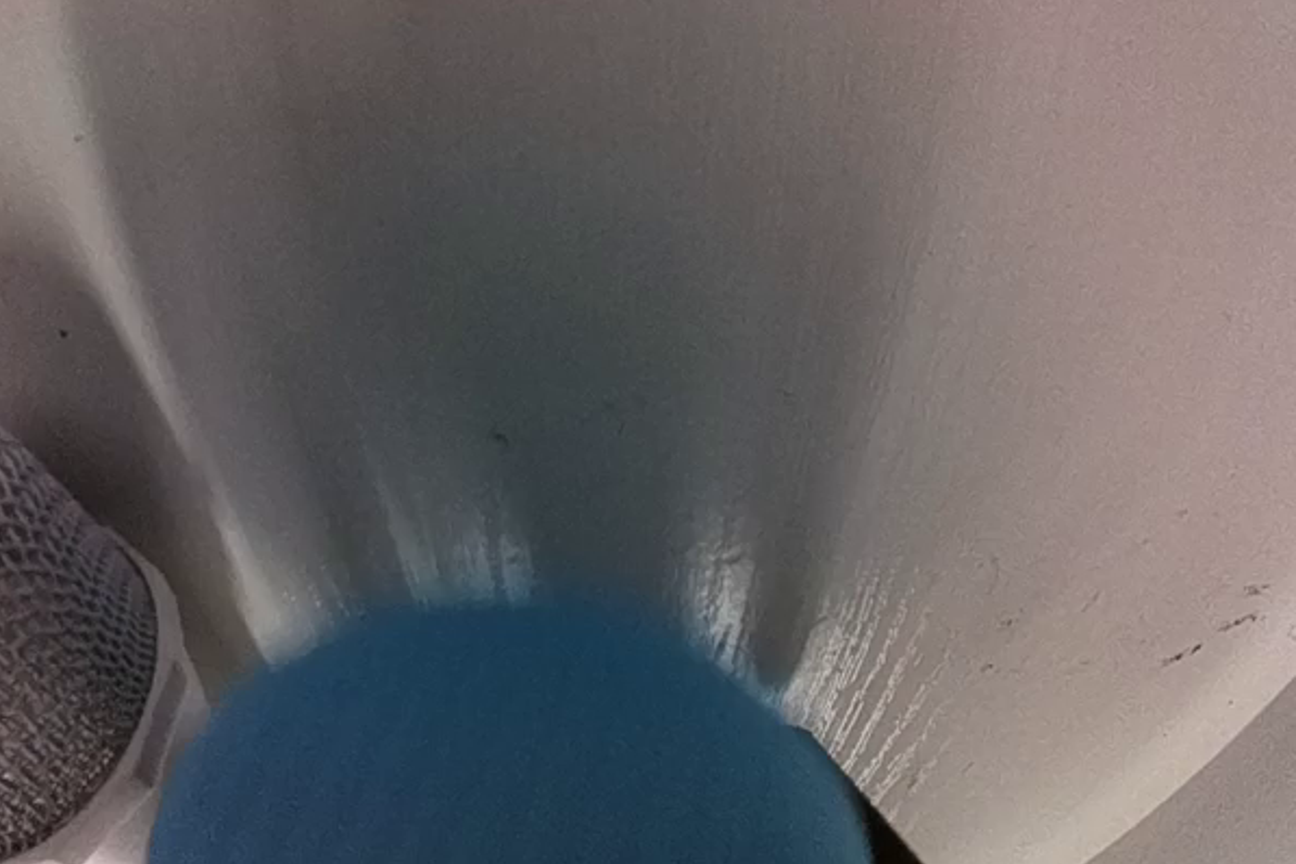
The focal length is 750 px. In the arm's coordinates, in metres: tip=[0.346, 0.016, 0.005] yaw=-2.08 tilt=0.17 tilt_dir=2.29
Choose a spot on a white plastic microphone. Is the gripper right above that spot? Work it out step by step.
White plastic microphone: at (53, 689)
Where the gripper would land: (584, 715)
Offset right in the image ≈ -0.047 m
Offset up in the image ≈ 0.044 m
Image right, in the arm's axes = (cos(yaw), sin(yaw)) = (cos(-2.08), sin(-2.08)) = (-0.487, -0.873)
Image up, in the arm's axes = (-sin(yaw), cos(yaw)) = (0.873, -0.487)
Move = offset right × image right + offset up × image up = -0.047 × (-0.487, -0.873) + 0.044 × (0.873, -0.487) = (0.061, 0.020) m
Goal = tip + move = (0.346, 0.016) + (0.061, 0.020) = (0.407, 0.036) m
Length of the move = √(0.061² + 0.020²) = 0.064 m
Lined up (within 0.02 m)? 0.064 ≥ 0.02, so no
